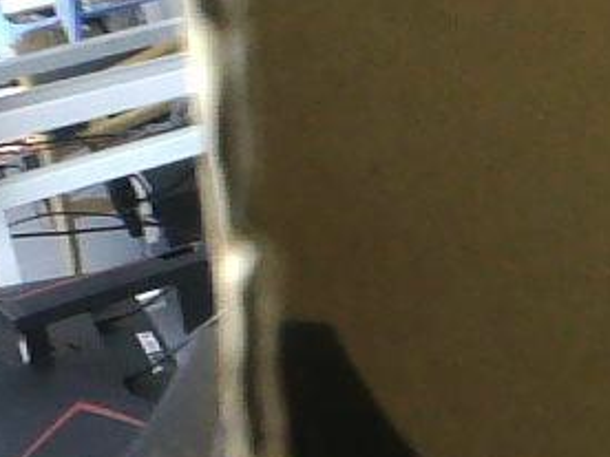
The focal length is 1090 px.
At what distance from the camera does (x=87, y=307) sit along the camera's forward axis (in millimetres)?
1528

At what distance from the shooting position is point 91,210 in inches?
89.76

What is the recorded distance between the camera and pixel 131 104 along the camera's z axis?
1927 mm

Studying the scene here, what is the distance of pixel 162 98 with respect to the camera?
6.466 feet

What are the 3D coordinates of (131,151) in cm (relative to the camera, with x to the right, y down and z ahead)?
(-31.5, -14.0, 196.7)

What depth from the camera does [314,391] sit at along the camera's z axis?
0.101 m

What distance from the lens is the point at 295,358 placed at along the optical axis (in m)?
0.108

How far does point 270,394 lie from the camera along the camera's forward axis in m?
0.103

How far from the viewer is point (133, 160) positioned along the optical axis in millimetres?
1975

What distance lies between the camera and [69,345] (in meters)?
1.510
